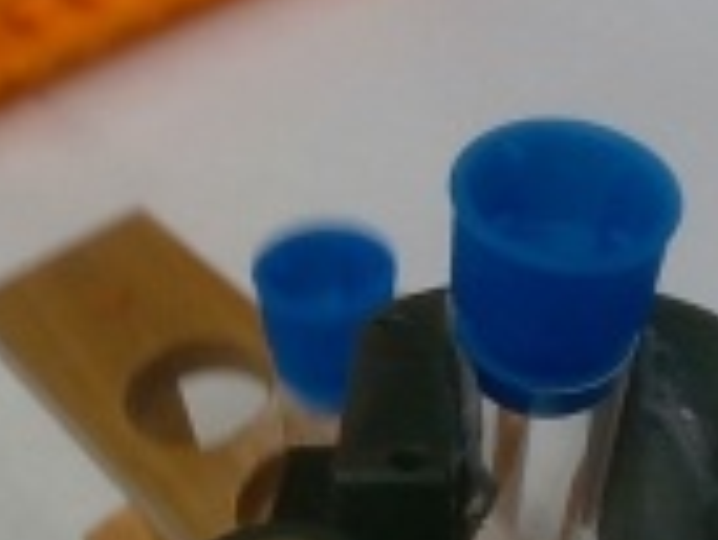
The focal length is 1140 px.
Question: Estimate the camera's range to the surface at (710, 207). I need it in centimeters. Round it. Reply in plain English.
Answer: Measured from the camera, the surface at (710, 207) is 32 centimeters away.

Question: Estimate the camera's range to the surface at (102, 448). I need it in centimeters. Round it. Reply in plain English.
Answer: Measured from the camera, the surface at (102, 448) is 17 centimeters away.

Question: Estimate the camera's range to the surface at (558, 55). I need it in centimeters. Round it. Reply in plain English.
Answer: Measured from the camera, the surface at (558, 55) is 38 centimeters away.

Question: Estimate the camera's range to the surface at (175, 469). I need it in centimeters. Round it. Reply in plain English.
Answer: Measured from the camera, the surface at (175, 469) is 16 centimeters away.

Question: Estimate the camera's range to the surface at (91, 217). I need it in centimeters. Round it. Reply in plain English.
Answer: Measured from the camera, the surface at (91, 217) is 35 centimeters away.

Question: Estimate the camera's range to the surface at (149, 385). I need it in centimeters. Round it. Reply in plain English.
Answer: Measured from the camera, the surface at (149, 385) is 18 centimeters away.

